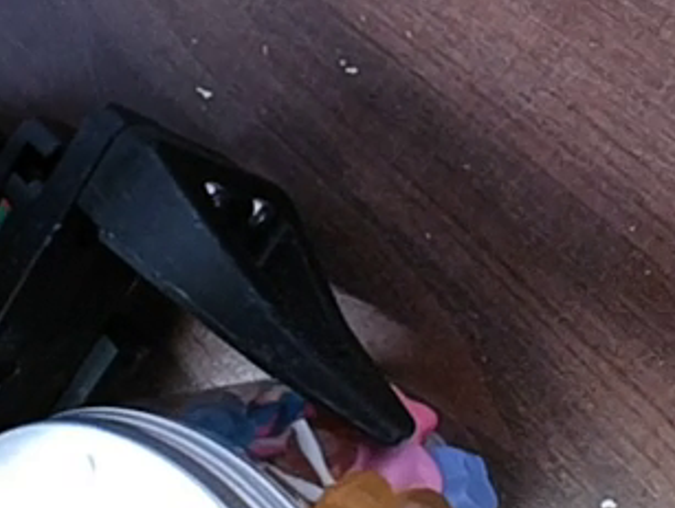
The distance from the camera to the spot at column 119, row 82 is 23.2 cm.
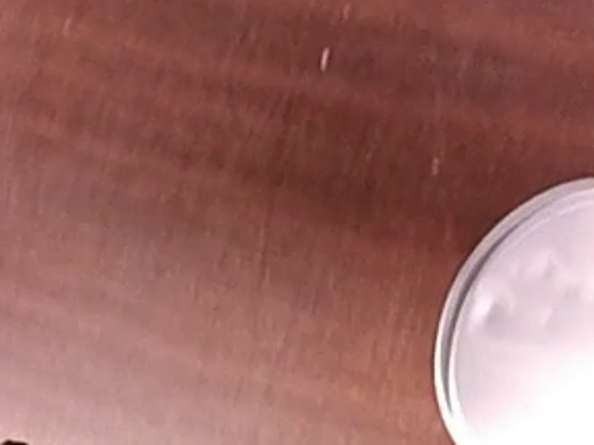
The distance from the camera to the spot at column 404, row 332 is 17.4 cm.
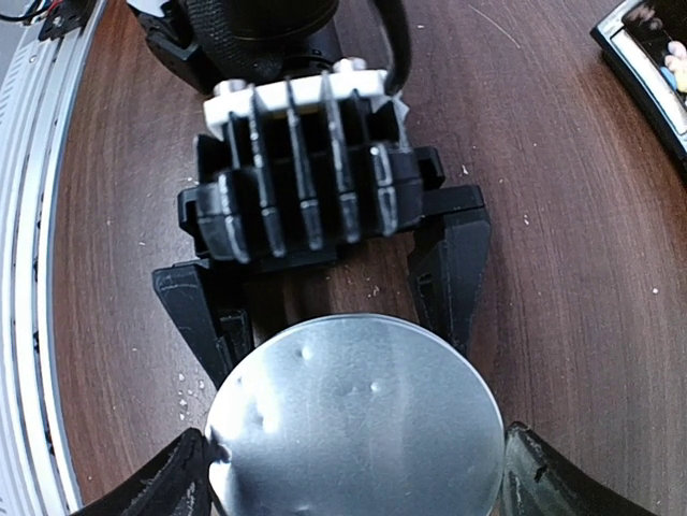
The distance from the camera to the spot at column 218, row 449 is 8.4 cm.
